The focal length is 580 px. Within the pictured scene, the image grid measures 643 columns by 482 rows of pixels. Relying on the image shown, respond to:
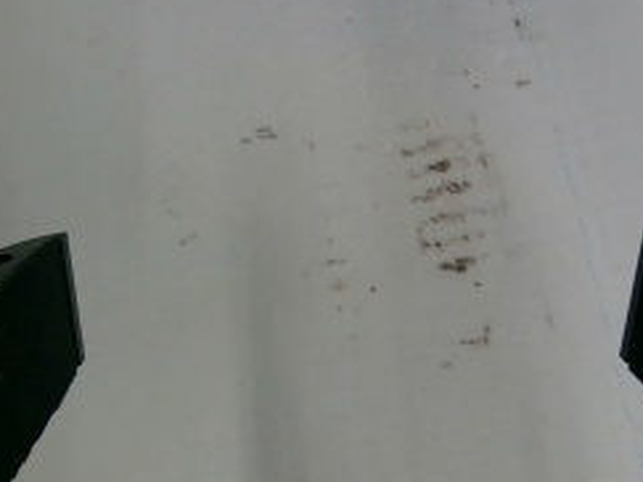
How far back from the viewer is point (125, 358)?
0.765ft

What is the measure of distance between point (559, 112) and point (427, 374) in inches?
5.50

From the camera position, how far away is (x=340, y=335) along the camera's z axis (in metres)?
0.25

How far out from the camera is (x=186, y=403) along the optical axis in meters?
0.23

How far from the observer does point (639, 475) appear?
0.838ft

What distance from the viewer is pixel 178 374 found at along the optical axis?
0.771ft

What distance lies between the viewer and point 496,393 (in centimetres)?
25.2

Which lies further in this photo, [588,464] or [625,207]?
[625,207]

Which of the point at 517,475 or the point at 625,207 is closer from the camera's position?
the point at 517,475

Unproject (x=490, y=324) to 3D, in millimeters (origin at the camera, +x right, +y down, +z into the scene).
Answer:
(73, 36, 257)

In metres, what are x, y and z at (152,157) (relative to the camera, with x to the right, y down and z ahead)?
(-0.075, -0.037, 0.248)

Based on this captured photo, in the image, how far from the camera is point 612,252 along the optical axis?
0.888ft

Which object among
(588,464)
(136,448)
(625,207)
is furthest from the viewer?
(625,207)

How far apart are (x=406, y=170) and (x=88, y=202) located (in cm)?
14.1

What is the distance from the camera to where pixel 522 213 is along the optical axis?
0.27 m

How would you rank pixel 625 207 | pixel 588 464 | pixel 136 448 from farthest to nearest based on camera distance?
pixel 625 207, pixel 588 464, pixel 136 448

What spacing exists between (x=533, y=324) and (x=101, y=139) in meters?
0.21

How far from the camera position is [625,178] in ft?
0.91

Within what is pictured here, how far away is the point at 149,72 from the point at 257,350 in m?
0.13

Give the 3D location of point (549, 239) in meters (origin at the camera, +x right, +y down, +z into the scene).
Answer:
(0.103, -0.001, 0.267)

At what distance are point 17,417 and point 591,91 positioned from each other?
285 millimetres

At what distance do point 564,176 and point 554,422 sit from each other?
0.11 m

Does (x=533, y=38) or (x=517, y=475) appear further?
(x=533, y=38)
